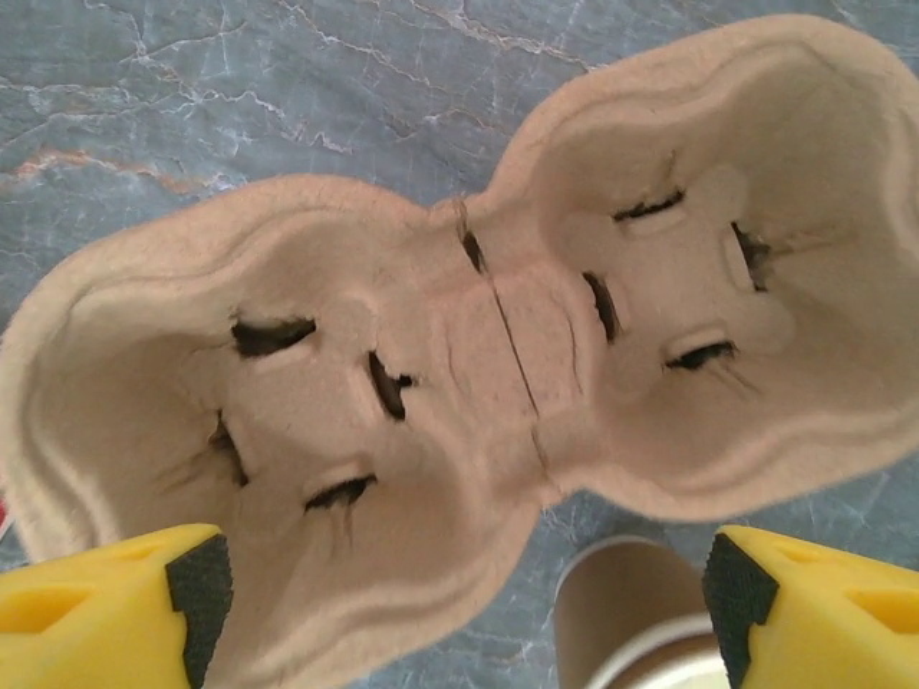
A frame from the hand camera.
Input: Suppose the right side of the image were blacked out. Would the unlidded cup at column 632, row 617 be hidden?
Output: yes
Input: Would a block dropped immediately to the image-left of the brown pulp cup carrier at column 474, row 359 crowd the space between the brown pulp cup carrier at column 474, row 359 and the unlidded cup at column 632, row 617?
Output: no
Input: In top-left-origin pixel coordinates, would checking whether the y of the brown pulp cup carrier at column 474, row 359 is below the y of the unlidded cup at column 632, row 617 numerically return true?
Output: yes
